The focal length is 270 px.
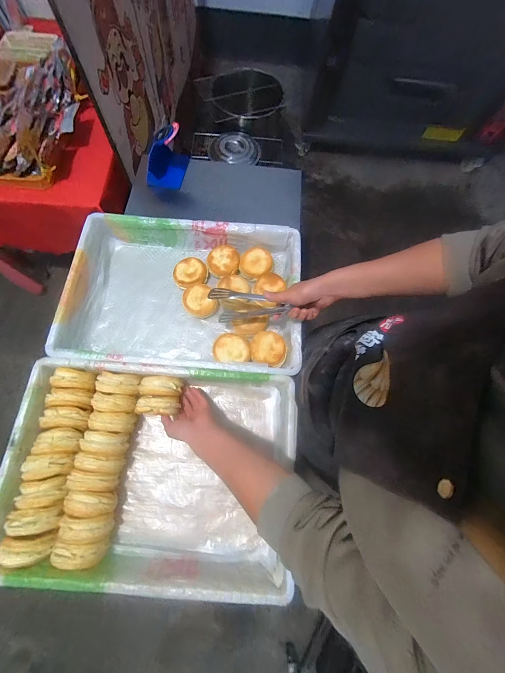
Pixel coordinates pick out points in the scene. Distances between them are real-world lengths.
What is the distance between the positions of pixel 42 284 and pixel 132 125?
1.163 meters

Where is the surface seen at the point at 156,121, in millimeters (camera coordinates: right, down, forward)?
(-469, -1058, 1239)

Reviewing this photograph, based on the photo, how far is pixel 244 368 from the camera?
2.080 ft

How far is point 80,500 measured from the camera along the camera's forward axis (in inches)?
21.60

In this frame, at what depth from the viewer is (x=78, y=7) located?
646 millimetres

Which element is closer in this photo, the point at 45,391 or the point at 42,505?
the point at 42,505

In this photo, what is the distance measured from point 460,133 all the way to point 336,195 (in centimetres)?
94.9

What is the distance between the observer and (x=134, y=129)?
3.332ft

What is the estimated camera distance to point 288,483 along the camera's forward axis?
447mm

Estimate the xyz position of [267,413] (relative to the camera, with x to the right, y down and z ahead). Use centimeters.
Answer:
(3.7, 19.3, 70.4)

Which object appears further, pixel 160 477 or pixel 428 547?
pixel 160 477

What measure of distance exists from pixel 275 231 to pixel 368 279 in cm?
34.4

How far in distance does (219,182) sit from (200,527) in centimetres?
110.1

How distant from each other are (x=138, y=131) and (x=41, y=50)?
67.4 cm

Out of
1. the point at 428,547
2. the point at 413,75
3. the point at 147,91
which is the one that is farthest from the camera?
the point at 413,75

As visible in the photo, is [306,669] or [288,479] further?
[306,669]

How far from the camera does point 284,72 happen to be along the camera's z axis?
6.093 ft

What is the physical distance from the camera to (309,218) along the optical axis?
1.906 meters

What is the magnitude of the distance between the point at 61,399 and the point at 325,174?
2354mm

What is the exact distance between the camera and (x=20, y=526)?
0.522 meters

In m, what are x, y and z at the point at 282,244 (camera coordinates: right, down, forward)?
(0.087, -0.271, 0.772)

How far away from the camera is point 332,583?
0.978ft

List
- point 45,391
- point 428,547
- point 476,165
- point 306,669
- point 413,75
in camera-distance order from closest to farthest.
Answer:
1. point 428,547
2. point 45,391
3. point 306,669
4. point 413,75
5. point 476,165
